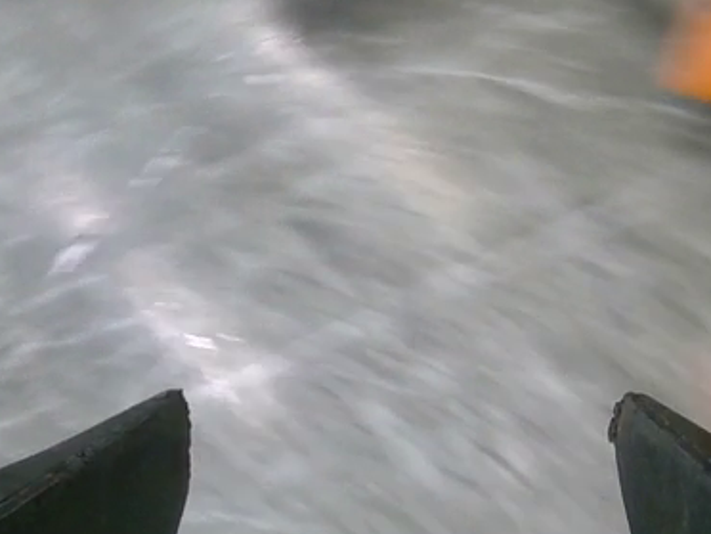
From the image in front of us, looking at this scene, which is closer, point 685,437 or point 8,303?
point 685,437

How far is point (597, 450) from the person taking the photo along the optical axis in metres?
0.354

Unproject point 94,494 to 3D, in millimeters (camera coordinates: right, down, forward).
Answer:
(-37, 32, 108)

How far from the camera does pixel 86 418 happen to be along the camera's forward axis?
0.409 meters

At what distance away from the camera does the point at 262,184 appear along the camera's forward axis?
403 millimetres

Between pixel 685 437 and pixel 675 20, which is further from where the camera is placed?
pixel 675 20

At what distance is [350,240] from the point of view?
0.391 meters

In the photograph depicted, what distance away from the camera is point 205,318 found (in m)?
0.402

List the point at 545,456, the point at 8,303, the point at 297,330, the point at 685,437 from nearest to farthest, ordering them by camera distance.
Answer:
1. the point at 685,437
2. the point at 545,456
3. the point at 297,330
4. the point at 8,303

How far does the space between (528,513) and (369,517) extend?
79 millimetres

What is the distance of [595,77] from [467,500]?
0.221 metres

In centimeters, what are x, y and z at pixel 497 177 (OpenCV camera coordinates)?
(7.2, -4.5, 37.9)

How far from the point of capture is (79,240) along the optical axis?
421 millimetres

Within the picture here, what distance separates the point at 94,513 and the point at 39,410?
1.107 ft

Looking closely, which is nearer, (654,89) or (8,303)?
(654,89)

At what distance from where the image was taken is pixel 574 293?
36.5 centimetres

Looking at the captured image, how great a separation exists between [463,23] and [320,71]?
0.078 m

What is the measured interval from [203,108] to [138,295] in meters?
0.105

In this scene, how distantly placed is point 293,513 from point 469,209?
178mm

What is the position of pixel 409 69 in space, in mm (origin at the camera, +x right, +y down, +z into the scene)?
(29, -101, 394)

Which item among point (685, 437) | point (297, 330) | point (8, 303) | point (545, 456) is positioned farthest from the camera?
point (8, 303)

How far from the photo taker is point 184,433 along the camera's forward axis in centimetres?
14.6

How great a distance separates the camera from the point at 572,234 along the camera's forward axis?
1.207 feet
